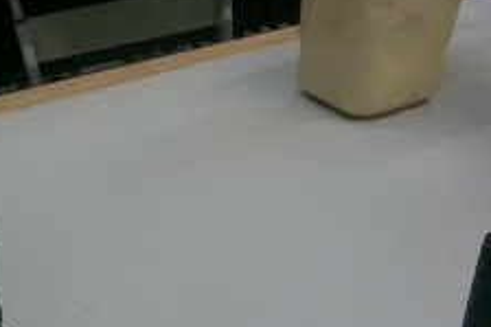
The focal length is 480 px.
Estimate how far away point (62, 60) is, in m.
1.709
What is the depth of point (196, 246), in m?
0.243
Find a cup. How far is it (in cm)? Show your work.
Pixel: (378, 34)
Edges: (301, 42), (448, 42)
Size in the image = 448 - 301 = 147 px
True size ≈ 9.7 cm
Depth = focal length × true size / size in the image = 480 × 9.7 / 147 = 31.7 cm
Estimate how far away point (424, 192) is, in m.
0.266
